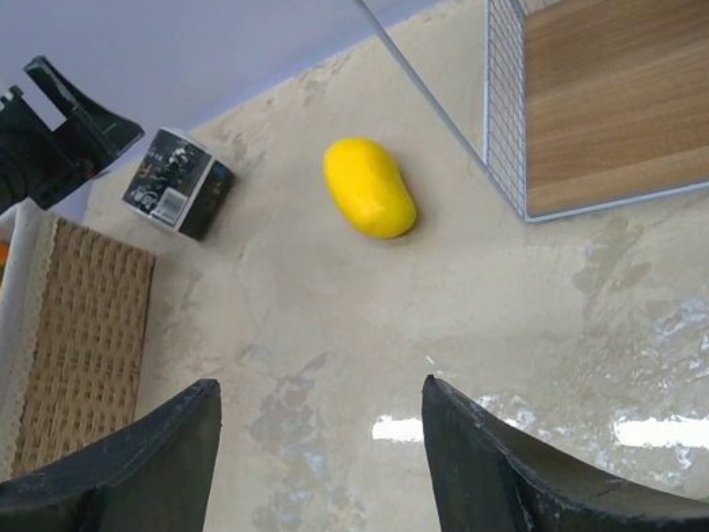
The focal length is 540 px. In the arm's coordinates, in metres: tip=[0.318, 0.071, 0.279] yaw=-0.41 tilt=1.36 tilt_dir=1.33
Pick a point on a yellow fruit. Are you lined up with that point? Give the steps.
Yellow fruit: pixel (362, 175)
Where the gripper would land, going straight down: (578, 480)
Offset right in the picture ≈ -0.115 m
Offset up in the picture ≈ 0.259 m
Picture right, in the arm's axes = (cos(yaw), sin(yaw)) = (cos(-0.41), sin(-0.41)) = (0.917, -0.399)
Picture up, in the arm's axes = (-sin(yaw), cos(yaw)) = (0.399, 0.917)
Move = offset right × picture right + offset up × picture up = -0.115 × (0.917, -0.399) + 0.259 × (0.399, 0.917) = (-0.002, 0.283) m
Target = tip + move = (0.318, 0.071) + (-0.002, 0.283) = (0.316, 0.354) m
Distance to move = √((-0.002)² + 0.283²) = 0.283 m
Lined up (within 0.02 m)? 0.283 ≥ 0.02, so no
